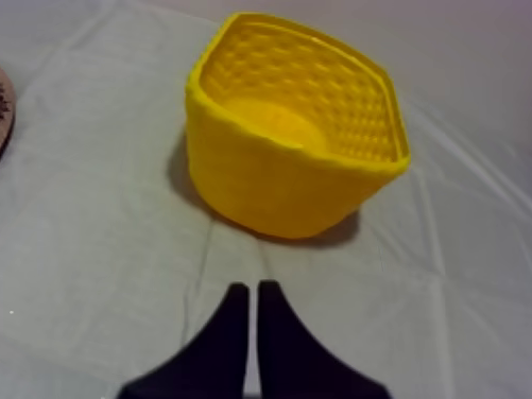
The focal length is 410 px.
- Tell me the width of the basket seen at 267,168 in the real world.
[A] 112.6 centimeters
[B] 30.3 centimeters
[C] 15.7 centimeters
[D] 58.4 centimeters
- [C]
- For this image, determine the depth of the basket seen at 267,168.
[A] 45.9 centimeters
[B] 10.1 centimeters
[C] 27.7 centimeters
[D] 16.7 centimeters
- [C]
